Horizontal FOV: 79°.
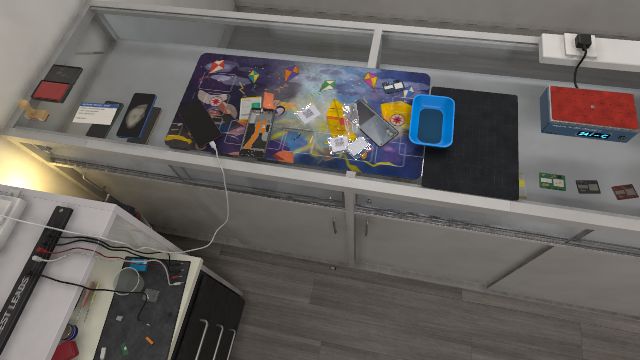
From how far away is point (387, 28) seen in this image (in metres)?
1.265

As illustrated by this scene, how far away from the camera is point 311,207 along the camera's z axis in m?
1.271

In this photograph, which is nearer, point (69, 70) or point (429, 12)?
point (69, 70)

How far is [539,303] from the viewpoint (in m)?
1.773

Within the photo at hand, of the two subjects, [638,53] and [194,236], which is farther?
[194,236]

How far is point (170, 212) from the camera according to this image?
1744 mm

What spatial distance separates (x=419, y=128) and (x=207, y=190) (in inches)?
28.62

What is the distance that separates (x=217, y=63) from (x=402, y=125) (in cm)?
62.5

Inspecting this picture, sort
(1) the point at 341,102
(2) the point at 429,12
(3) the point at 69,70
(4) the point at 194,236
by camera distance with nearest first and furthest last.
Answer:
(1) the point at 341,102 → (3) the point at 69,70 → (4) the point at 194,236 → (2) the point at 429,12

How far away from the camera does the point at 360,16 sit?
2.550 meters

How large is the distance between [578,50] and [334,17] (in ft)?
5.806

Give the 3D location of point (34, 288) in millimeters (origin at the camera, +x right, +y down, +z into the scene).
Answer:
(-600, 228, 819)

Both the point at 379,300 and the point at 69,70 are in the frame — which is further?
the point at 379,300

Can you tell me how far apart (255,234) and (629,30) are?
7.954 ft

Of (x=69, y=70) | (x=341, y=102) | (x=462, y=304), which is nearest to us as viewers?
(x=341, y=102)

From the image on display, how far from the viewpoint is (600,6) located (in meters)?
2.171

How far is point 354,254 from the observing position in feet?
5.495

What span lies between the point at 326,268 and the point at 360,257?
0.752ft

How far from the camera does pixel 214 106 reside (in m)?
1.178

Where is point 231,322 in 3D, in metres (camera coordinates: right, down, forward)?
(-0.382, 0.614, 1.679)

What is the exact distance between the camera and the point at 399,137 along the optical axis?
1.078m

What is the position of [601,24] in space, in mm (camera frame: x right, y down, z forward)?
(1639, -905, 2267)

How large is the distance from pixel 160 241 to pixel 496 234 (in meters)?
0.959
